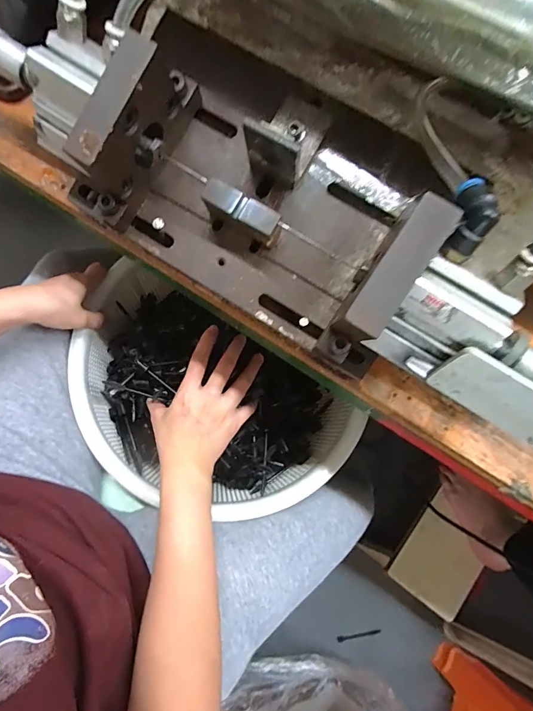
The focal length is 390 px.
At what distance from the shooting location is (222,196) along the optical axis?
0.239 m

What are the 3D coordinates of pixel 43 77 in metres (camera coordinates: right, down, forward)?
(-0.132, -0.161, 0.218)

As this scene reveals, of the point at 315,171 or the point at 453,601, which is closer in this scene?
the point at 315,171

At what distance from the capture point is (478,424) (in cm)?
29.1

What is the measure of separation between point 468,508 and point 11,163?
90.4 cm

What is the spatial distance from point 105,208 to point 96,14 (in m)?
0.102

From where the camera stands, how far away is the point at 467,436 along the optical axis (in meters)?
0.288

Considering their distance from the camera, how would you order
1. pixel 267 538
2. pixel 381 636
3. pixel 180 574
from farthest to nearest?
pixel 381 636 → pixel 267 538 → pixel 180 574

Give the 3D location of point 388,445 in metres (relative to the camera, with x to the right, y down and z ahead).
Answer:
(0.296, 0.233, 1.009)

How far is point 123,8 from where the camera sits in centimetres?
20.6

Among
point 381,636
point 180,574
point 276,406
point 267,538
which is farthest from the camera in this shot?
point 381,636

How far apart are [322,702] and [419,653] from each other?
0.379 metres

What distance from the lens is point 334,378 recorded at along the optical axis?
293 millimetres

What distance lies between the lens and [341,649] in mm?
889

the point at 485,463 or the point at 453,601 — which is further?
the point at 453,601

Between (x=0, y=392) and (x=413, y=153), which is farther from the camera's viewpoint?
(x=0, y=392)

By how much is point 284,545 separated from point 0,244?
116.6 cm

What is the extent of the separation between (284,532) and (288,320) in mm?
265

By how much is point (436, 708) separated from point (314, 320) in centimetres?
100.5

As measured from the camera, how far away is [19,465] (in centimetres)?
34.5

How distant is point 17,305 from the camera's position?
35.8cm

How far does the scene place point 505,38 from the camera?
0.623 ft

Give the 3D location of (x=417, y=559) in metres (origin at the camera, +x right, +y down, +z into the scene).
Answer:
(0.297, 0.419, 0.812)
